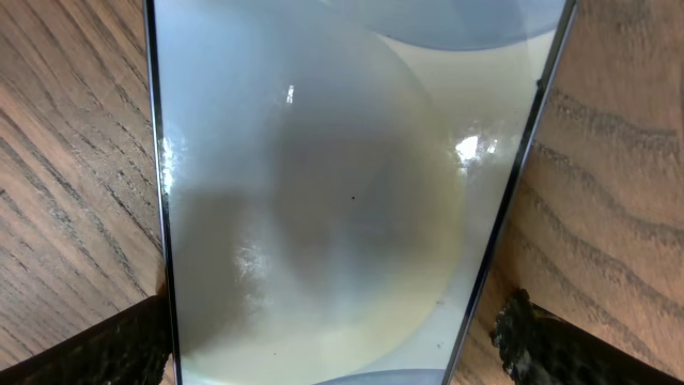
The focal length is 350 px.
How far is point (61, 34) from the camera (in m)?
0.073
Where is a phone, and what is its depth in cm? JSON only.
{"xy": [347, 108], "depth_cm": 7.4}
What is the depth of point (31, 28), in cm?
7.3
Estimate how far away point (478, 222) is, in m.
0.086
